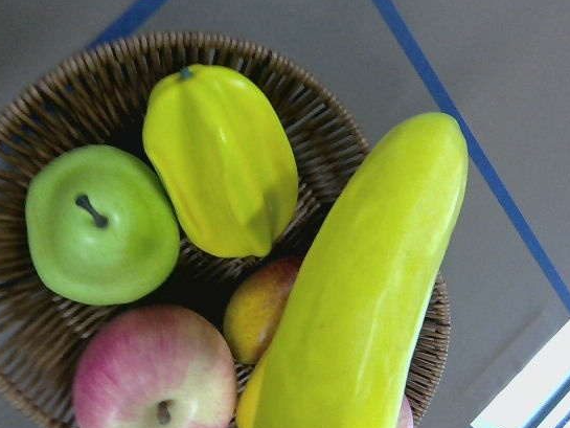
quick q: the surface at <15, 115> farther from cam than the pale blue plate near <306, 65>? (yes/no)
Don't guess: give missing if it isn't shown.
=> missing
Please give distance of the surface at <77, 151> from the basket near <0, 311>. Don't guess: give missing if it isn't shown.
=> around 97 mm
